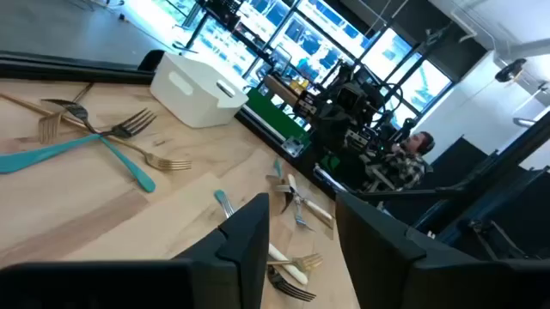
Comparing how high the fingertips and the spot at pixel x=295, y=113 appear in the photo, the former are lower.
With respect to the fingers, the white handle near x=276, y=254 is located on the left.
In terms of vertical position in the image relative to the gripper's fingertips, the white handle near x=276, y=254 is further down.
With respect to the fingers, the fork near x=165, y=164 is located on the left.
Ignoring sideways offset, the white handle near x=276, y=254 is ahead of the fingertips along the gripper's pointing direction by 21.9 cm.
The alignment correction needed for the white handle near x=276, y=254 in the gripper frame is 1.3 cm left and 20.2 cm down.
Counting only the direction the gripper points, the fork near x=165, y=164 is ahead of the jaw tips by 26.7 cm.
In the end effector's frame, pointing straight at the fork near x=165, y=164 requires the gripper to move down.
